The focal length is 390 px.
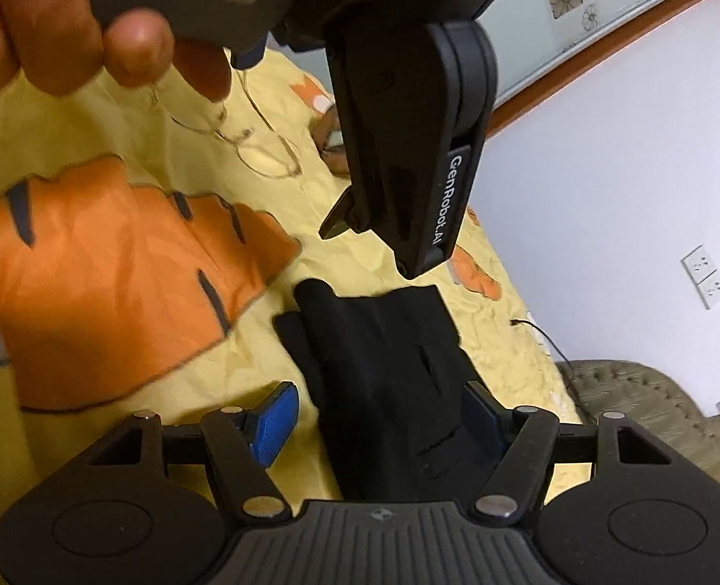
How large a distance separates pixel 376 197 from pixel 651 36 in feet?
5.074

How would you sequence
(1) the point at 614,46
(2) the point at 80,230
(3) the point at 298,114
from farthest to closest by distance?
(1) the point at 614,46 → (3) the point at 298,114 → (2) the point at 80,230

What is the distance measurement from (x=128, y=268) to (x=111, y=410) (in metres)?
0.054

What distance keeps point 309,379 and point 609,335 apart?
1.119 m

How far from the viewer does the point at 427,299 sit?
0.296m

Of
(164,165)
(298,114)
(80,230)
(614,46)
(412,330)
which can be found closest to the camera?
(80,230)

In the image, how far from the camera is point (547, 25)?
86.3 cm

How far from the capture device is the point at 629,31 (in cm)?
90.9

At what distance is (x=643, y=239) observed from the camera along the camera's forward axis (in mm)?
954

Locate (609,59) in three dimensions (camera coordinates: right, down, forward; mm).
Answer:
(845, -816, 988)

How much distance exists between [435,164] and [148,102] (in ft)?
0.630

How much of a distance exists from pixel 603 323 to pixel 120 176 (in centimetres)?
120.5

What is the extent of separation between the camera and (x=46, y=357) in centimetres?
8.9

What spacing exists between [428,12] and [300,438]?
0.156 m

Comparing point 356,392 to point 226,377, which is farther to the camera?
point 356,392

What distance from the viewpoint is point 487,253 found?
76.7cm

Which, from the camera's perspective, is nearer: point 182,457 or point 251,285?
point 182,457

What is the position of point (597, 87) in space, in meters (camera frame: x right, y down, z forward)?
(0.784, -0.696, 1.019)

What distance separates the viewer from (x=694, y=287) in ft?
2.820

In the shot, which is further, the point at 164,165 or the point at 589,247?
the point at 589,247

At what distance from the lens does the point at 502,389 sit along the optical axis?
0.421 meters

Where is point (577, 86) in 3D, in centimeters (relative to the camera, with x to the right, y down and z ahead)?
(72.0, -70.1, 105.7)

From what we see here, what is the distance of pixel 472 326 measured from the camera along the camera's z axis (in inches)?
17.57
